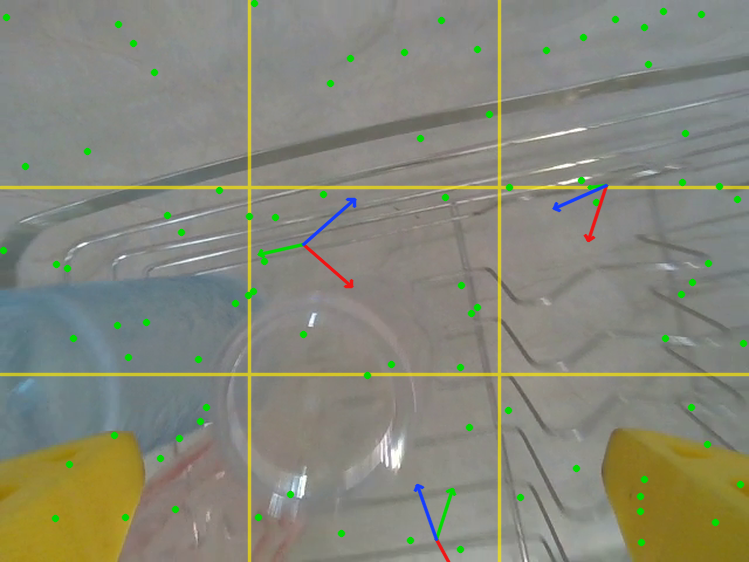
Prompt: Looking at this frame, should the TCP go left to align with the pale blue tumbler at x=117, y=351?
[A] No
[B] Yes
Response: B

